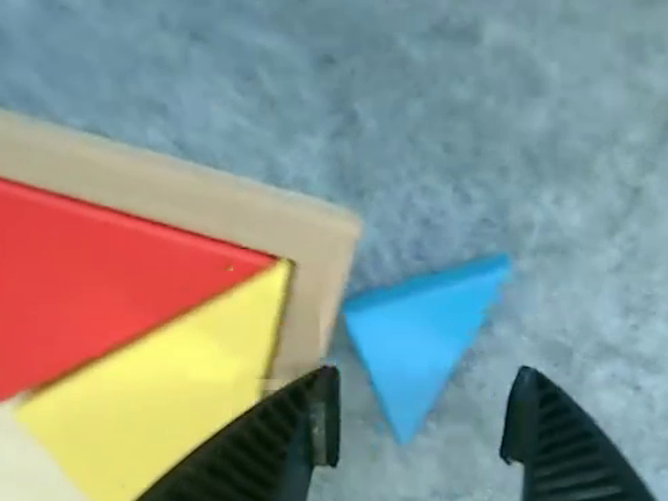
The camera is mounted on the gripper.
A straight line from point (609, 180) to the small blue triangle located at (420, 327) would be 46 mm long.
Point (339, 50) lies at roughly 110 mm from the camera.
The camera is separated from the small blue triangle located at (420, 327) by 121 mm.
From where the picture was taken, point (164, 431) is about 130 mm away.
In the real scene, point (339, 50) and point (156, 352) are separated by 68 mm, point to point.
From the lens, point (335, 184) is about 119 mm away.
The scene depth at point (576, 379) is 128 mm.
